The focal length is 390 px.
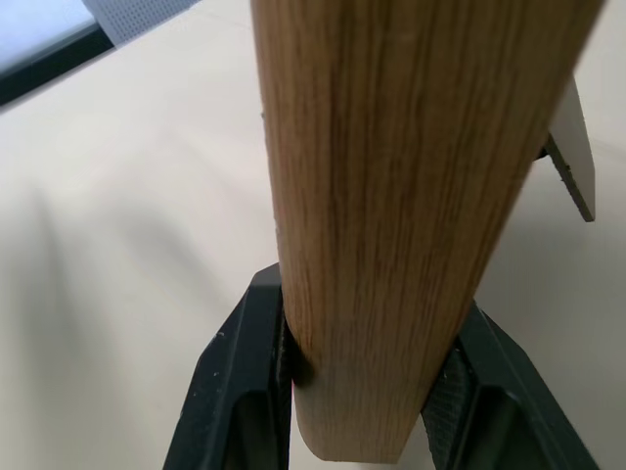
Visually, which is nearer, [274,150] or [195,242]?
[274,150]

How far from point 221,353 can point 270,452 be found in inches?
0.69

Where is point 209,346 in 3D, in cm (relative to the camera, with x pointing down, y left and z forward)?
(1.8, 1.6, 6.2)

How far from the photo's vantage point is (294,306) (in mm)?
60

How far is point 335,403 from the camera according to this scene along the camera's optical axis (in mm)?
75

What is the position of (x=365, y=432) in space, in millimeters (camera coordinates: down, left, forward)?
(44, -12, 84)

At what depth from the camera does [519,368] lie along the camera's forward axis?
0.060 metres

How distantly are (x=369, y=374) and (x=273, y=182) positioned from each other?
3.7 cm

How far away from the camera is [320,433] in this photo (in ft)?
0.282

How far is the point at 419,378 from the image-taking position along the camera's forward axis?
6.7cm

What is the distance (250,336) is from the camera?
6.1cm

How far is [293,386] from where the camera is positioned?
77 mm

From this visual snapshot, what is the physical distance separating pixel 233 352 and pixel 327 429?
3.8 cm

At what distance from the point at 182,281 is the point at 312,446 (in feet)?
0.444

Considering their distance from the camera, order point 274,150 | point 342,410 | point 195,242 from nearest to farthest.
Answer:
1. point 274,150
2. point 342,410
3. point 195,242

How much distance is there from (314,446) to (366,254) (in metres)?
0.064

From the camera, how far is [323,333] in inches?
2.38

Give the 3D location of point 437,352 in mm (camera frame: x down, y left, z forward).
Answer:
(19, -21, 62)

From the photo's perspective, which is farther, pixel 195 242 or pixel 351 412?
pixel 195 242

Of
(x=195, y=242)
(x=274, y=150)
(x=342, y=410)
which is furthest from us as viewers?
(x=195, y=242)

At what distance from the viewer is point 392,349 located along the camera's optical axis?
6.1 cm

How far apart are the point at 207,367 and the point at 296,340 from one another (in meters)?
0.015

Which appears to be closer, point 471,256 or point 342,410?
point 471,256
